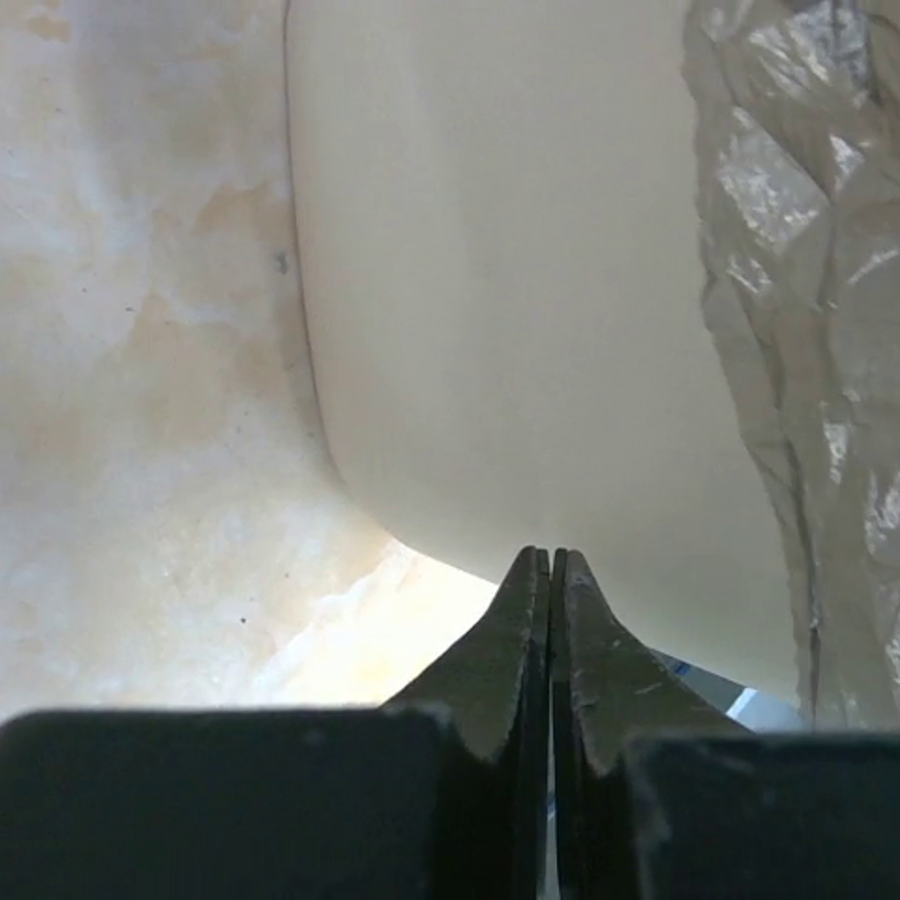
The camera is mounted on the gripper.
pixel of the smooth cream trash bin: (533, 284)
